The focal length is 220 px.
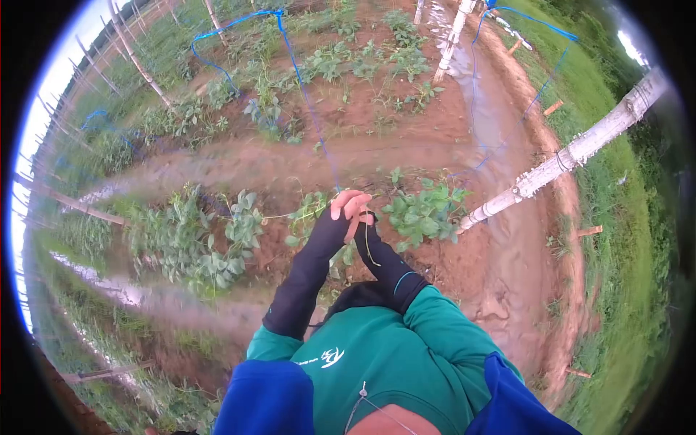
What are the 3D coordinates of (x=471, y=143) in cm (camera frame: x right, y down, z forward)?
(94.0, -62.7, 152.0)

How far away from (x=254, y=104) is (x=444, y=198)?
144.8 cm

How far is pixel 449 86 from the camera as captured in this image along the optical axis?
1.43 meters

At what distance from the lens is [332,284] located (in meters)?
1.23

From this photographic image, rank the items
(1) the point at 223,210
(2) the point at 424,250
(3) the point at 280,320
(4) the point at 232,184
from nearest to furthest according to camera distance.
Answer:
(3) the point at 280,320, (2) the point at 424,250, (1) the point at 223,210, (4) the point at 232,184

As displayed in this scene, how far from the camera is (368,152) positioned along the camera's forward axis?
1.46 metres

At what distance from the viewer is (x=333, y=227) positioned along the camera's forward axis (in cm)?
38.2

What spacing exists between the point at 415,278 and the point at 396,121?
1.35 meters

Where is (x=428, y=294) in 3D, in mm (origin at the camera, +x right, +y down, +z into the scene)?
(141, 136, 391)

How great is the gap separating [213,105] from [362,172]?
4.574 feet

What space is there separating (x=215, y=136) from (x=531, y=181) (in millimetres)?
2077

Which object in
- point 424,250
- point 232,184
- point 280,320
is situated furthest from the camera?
point 232,184

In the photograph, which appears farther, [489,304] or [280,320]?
[489,304]

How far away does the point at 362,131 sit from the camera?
1478mm

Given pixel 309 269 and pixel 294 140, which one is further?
pixel 294 140

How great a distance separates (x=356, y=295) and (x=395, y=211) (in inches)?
21.40

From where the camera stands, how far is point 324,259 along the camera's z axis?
39.0 centimetres

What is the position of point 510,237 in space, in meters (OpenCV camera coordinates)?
(1.159, 0.108, 1.346)

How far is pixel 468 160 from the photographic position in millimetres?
1452

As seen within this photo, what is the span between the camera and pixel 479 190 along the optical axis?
134.0 cm

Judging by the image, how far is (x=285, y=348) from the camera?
32.1cm

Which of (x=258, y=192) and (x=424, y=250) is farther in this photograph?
(x=258, y=192)

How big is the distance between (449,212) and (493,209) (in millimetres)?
361
